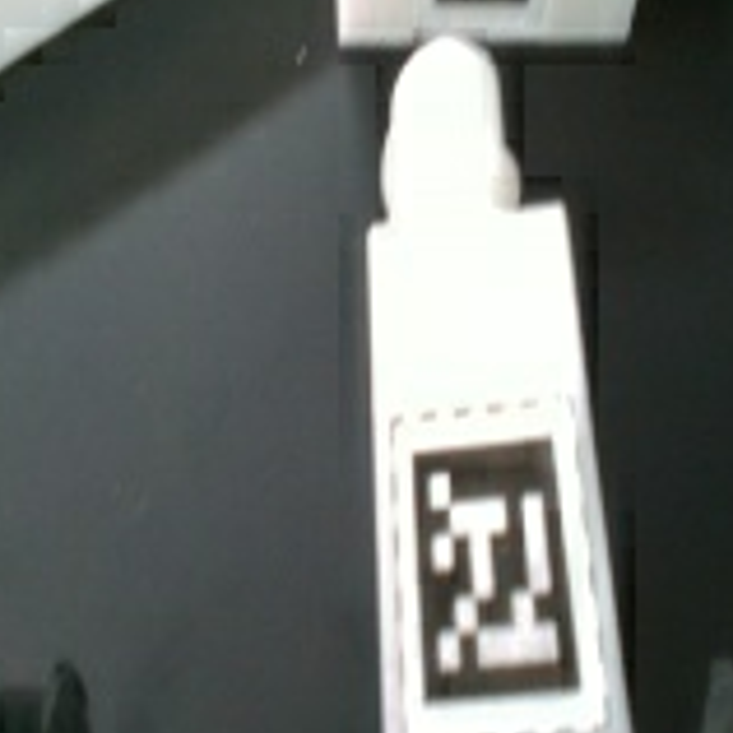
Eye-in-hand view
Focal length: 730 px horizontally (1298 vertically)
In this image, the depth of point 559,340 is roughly 0.109 m.
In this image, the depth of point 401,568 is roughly 0.101 m.
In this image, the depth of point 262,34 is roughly 0.166 m.
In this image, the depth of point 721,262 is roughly 0.146 m.
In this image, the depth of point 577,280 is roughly 0.146 m.
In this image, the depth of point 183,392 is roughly 0.143 m.
